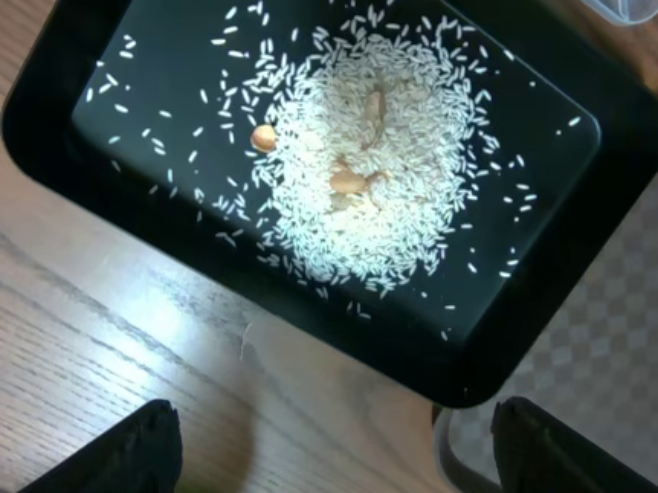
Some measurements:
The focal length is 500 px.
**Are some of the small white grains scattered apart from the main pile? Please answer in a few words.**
Yes, some are scattered.

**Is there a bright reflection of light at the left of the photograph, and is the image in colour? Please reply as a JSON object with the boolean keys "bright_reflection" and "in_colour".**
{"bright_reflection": true, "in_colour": true}

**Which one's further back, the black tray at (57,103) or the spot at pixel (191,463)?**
The spot at pixel (191,463)

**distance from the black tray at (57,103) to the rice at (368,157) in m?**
About 0.154 m

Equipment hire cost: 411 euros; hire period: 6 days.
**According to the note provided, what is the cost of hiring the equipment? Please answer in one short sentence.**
The equipment hire costs 411 euros.

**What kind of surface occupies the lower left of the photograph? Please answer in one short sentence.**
It is a surface with a visible wood grain.

